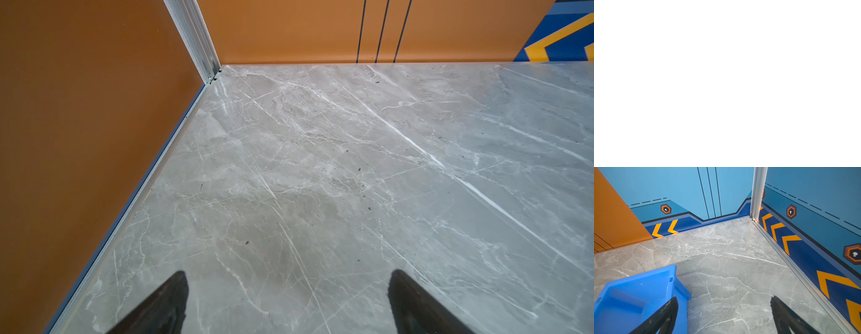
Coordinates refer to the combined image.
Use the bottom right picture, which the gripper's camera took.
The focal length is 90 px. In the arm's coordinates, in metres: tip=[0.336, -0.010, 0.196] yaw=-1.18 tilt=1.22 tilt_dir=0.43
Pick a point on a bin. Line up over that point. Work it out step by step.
Bin: at (637, 297)
Where the gripper would land: (731, 324)
Gap right in the picture ≈ -0.248 m
Gap up in the picture ≈ 0.055 m
Picture right, in the arm's axes = (cos(yaw), sin(yaw)) = (cos(-1.18), sin(-1.18)) = (0.381, -0.925)
Picture up, in the arm's axes = (-sin(yaw), cos(yaw)) = (0.925, 0.381)
Move = gap right * picture right + gap up * picture up = -0.248 * (0.381, -0.925) + 0.055 * (0.925, 0.381) = (-0.044, 0.250) m
Goal = tip + move = (0.336, -0.010) + (-0.044, 0.250) = (0.292, 0.240) m
Distance to move = sqrt((-0.044)^2 + 0.250^2) = 0.254 m
Lined up before the move (within 0.02 m)? 0.254 >= 0.02, so no
